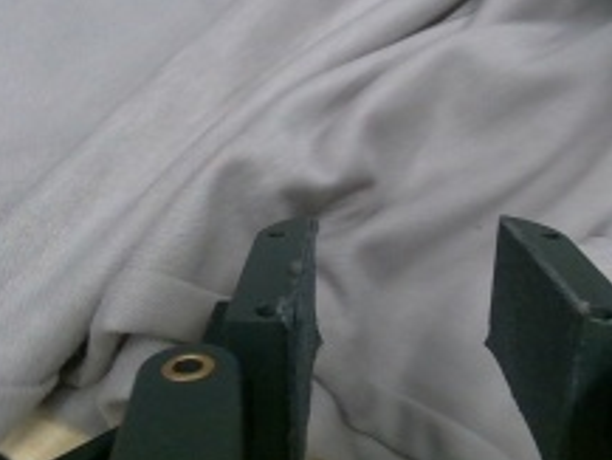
Between pixel [179, 213] and pixel [334, 23], the one more in the foreground is pixel [179, 213].
Of the two, pixel [60, 21] and pixel [399, 153], the one nearest the camera is pixel [399, 153].
From the viewpoint of this photo, pixel [105, 46] is 196mm away.
Looking through the camera, pixel [232, 204] is about 148mm away.
